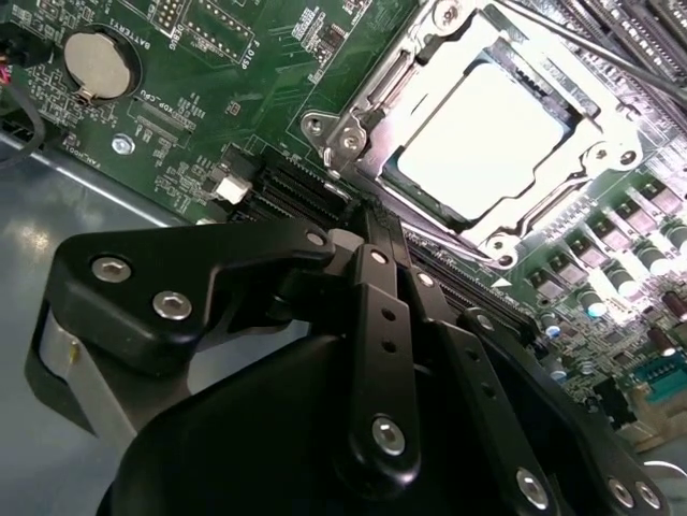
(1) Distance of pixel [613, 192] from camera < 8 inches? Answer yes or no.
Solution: Yes.
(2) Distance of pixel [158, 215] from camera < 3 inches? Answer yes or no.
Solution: No.
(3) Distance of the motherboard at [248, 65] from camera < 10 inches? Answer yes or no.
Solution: Yes.
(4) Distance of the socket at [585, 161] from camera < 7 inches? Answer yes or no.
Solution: Yes.
